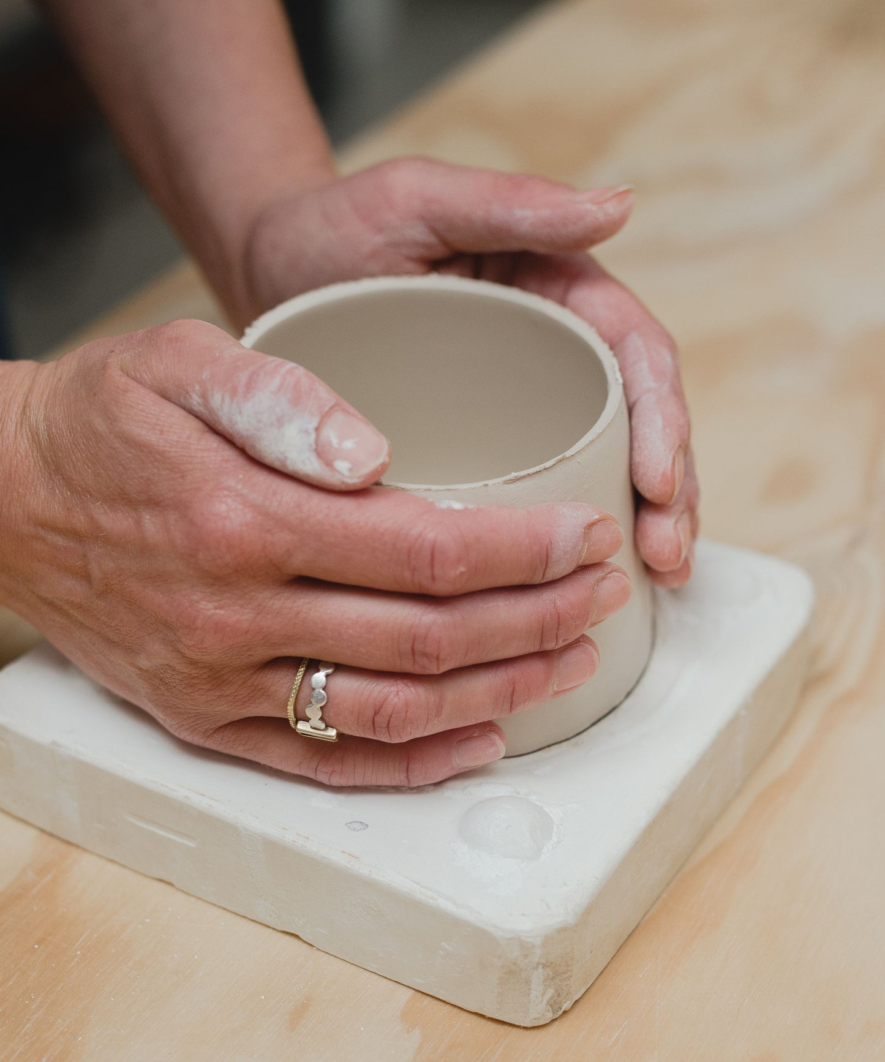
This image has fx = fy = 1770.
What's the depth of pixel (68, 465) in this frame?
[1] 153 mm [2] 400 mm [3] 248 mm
2
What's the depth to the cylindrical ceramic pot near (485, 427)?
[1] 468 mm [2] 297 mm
1
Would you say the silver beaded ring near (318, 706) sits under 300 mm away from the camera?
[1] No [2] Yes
1
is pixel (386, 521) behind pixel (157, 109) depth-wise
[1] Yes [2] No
2
